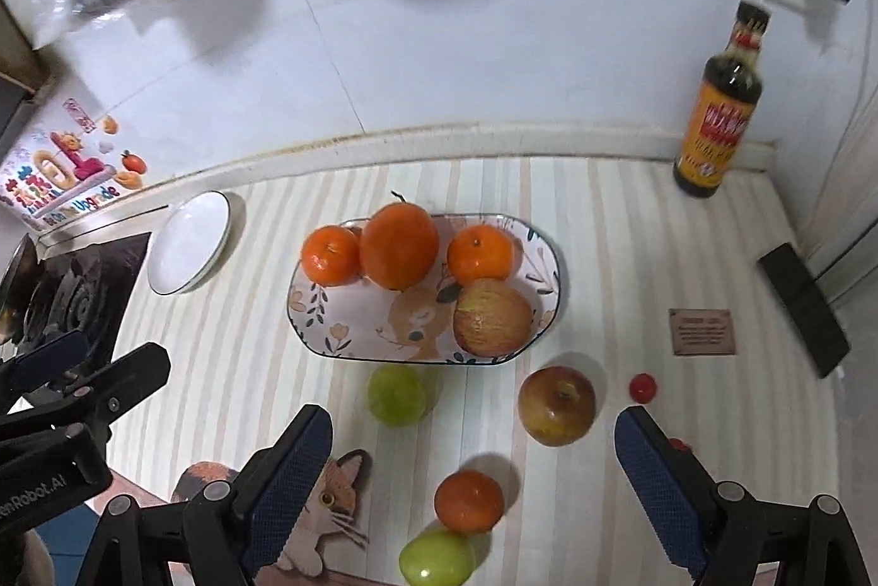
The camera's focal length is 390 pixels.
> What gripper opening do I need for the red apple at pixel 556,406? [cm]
It measures about 6.1 centimeters.
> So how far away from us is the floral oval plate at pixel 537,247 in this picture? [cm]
I'd estimate 37.2 centimeters.
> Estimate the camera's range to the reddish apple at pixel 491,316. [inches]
About 11.8 inches from the camera.
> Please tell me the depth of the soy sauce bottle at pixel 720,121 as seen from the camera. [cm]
Around 29.8 centimeters.
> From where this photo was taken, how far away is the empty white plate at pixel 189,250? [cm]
The empty white plate at pixel 189,250 sits about 46.9 centimeters away.
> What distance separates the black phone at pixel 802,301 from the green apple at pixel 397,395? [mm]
That's roughly 438 millimeters.
